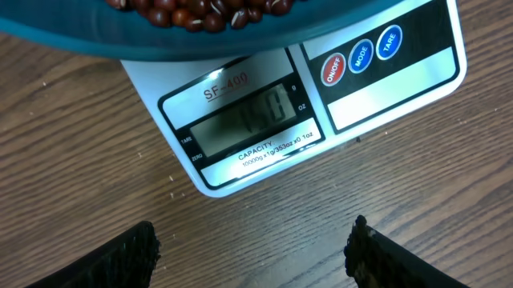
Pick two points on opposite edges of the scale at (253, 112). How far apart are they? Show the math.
Real span ≈ 15.6 cm
Opposite edges: (161, 131), (465, 65)
Apparent span = √((465 - 161)² + (131 - 65)²) = 311 px
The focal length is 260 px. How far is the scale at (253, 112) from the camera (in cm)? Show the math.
Distance = focal length · real span / apparent span = 260 · 15.6 / 311 = 13.0 cm
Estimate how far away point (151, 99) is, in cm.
12.6
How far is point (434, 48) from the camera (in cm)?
12.6
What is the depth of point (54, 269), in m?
0.169
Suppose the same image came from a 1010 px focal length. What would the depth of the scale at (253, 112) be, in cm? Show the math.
Distance = focal length · real span / apparent span = 1010 · 15.6 / 311 = 50.7 cm
